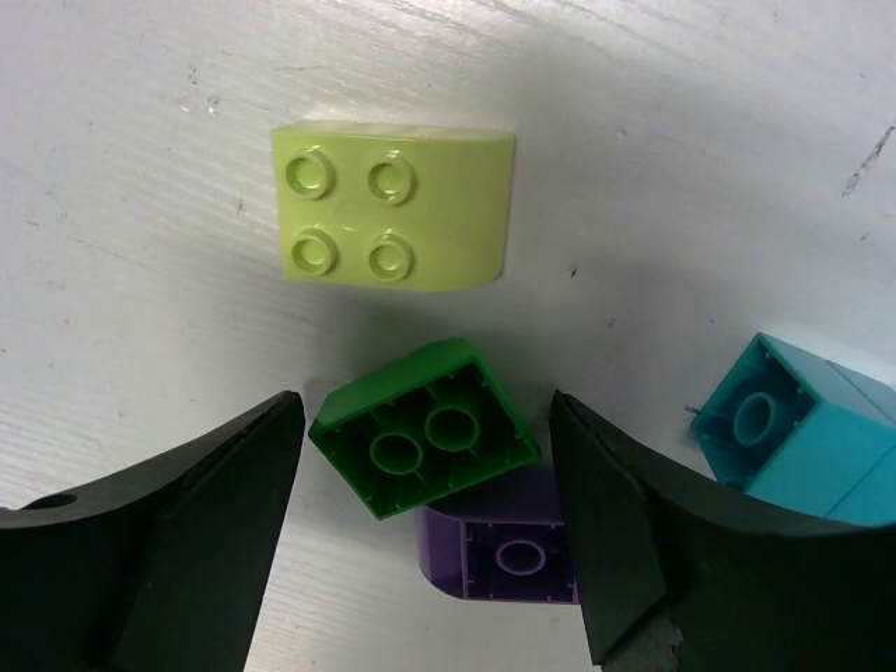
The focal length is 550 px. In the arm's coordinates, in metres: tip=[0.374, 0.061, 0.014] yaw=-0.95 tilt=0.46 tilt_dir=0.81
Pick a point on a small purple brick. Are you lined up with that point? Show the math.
Small purple brick: pixel (490, 539)
Going straight down, the gripper lands at: (425, 405)
Error right in the image: about 0.020 m
Error up in the image: about -0.031 m
Image right, in the arm's axes = (cos(yaw), sin(yaw)) = (cos(-0.95), sin(-0.95)) = (0.582, -0.813)
Image up, in the arm's axes = (-sin(yaw), cos(yaw)) = (0.813, 0.582)
Move = error right * image right + error up * image up = 0.020 * (0.582, -0.813) + (-0.031) * (0.813, 0.582) = (-0.014, -0.034) m
New position = tip + move = (0.374, 0.061) + (-0.014, -0.034) = (0.360, 0.027) m
Distance to move = sqrt((-0.014)^2 + (-0.034)^2) = 0.037 m
Lined up (within 0.02 m)? 0.037 >= 0.02, so no
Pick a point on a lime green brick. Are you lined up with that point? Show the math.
Lime green brick: pixel (384, 206)
Going straight down, the gripper lands at: (425, 405)
Error right in the image: about -0.005 m
Error up in the image: about 0.056 m
Image right, in the arm's axes = (cos(yaw), sin(yaw)) = (cos(-0.95), sin(-0.95)) = (0.582, -0.813)
Image up, in the arm's axes = (-sin(yaw), cos(yaw)) = (0.813, 0.582)
Move = error right * image right + error up * image up = -0.005 * (0.582, -0.813) + 0.056 * (0.813, 0.582) = (0.043, 0.037) m
New position = tip + move = (0.374, 0.061) + (0.043, 0.037) = (0.417, 0.098) m
Distance to move = sqrt(0.043^2 + 0.037^2) = 0.057 m
Lined up (within 0.02 m)? 0.057 >= 0.02, so no
